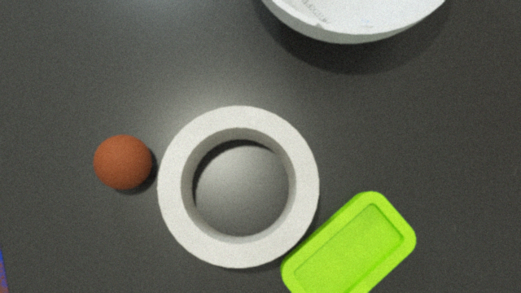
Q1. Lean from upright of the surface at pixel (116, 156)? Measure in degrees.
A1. 83 degrees

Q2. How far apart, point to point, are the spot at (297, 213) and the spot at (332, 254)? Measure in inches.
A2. 2.3 inches

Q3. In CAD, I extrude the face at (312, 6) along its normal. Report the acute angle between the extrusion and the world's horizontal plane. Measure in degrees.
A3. 90 degrees

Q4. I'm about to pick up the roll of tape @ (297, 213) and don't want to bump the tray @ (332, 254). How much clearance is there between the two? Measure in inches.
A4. 0.4 inches

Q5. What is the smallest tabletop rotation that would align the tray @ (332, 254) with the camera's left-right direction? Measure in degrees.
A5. 40 degrees

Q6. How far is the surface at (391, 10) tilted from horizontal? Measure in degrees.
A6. 50 degrees

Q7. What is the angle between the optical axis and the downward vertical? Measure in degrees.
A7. 8 degrees

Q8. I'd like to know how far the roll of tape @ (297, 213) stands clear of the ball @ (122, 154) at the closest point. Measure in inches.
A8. 0.6 inches

